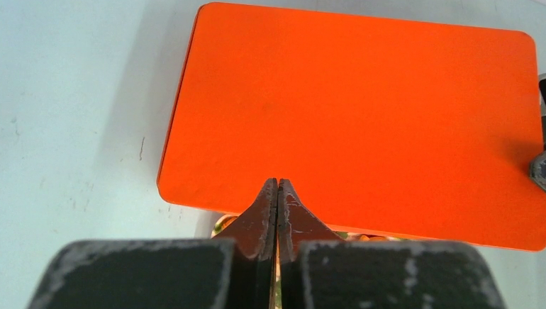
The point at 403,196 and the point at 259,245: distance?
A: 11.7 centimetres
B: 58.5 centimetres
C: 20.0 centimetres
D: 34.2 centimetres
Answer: C: 20.0 centimetres
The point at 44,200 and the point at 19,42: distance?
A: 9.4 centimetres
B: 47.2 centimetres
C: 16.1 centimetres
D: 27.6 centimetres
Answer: C: 16.1 centimetres
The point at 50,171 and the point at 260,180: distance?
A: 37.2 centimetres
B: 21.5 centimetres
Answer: B: 21.5 centimetres
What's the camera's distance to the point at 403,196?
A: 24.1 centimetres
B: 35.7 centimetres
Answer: A: 24.1 centimetres
